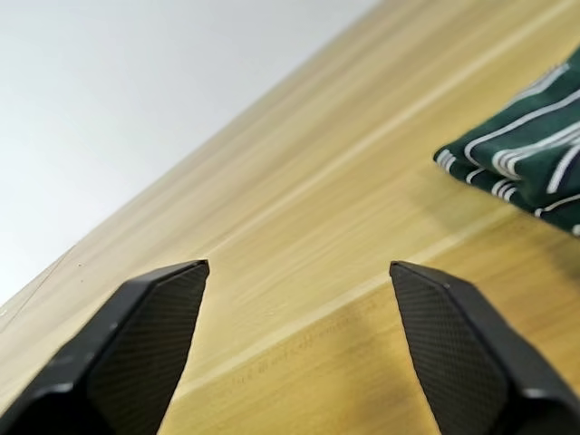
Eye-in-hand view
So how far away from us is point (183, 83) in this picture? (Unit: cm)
49.4 cm
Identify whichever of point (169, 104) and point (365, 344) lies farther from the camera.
point (169, 104)
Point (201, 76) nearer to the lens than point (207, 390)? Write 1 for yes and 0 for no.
0
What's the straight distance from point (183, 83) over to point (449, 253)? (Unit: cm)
53.4 cm
